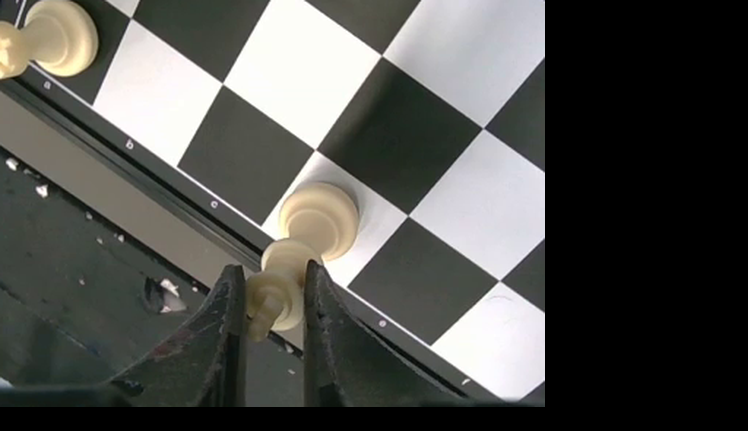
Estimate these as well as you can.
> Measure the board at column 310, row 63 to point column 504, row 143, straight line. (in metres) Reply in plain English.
Approximately 0.060 meters.
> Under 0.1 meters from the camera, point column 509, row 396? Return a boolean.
false
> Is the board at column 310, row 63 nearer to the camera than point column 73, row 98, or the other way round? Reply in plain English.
The board at column 310, row 63 is closer.
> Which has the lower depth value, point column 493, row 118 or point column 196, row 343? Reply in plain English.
Point column 196, row 343 is nearer the lens.
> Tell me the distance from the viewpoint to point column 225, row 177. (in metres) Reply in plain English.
Maybe 0.192 meters.
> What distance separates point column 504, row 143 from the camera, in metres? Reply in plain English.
I'd say 0.160 meters.
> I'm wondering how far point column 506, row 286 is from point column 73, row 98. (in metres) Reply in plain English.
I get 0.156 meters.
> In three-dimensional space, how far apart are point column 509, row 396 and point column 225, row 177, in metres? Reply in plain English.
Estimated: 0.122 meters.
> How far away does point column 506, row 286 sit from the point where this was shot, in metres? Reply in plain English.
0.177 meters, roughly.
